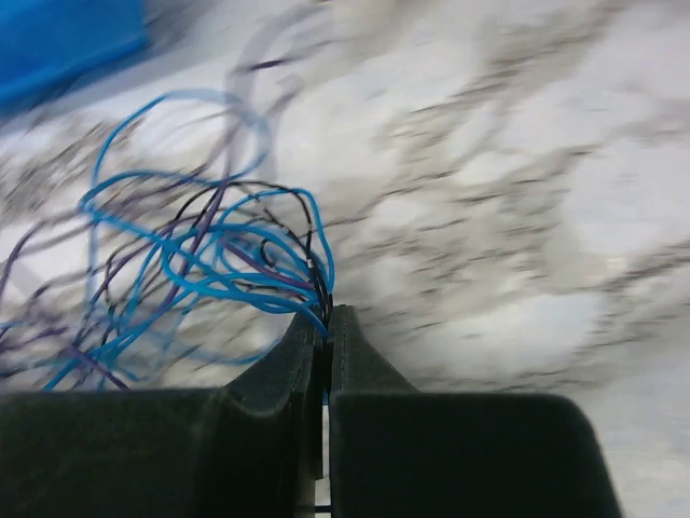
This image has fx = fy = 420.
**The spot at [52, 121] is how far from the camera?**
220 millimetres

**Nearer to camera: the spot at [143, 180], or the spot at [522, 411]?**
the spot at [522, 411]

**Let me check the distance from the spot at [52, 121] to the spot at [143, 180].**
71 millimetres

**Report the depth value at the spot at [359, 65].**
185 millimetres

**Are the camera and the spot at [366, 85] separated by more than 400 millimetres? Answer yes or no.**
no

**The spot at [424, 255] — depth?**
165 millimetres

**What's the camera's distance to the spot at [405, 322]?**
162 millimetres

